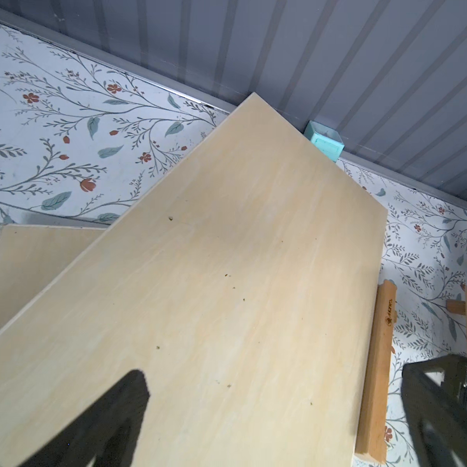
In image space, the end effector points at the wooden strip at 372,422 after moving down.
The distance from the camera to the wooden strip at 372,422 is 25.2 centimetres.
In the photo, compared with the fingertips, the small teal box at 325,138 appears higher.
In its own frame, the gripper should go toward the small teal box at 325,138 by 8.8 centimetres to the right and 2.3 centimetres up.
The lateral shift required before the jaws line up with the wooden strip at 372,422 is 9.6 centimetres to the right.
